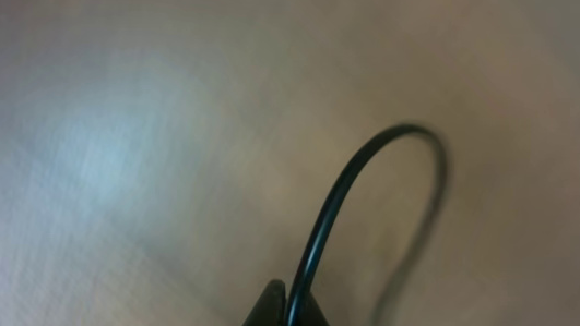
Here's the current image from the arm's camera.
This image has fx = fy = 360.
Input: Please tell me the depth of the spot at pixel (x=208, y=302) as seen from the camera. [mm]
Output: around 153 mm
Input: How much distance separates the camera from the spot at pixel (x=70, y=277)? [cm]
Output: around 14.2 cm
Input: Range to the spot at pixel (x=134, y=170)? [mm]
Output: around 156 mm
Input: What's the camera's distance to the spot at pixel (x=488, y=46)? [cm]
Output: around 22.3 cm
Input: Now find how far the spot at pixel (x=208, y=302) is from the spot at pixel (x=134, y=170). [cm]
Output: around 6.6 cm
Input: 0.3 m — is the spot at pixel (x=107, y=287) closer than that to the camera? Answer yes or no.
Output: yes
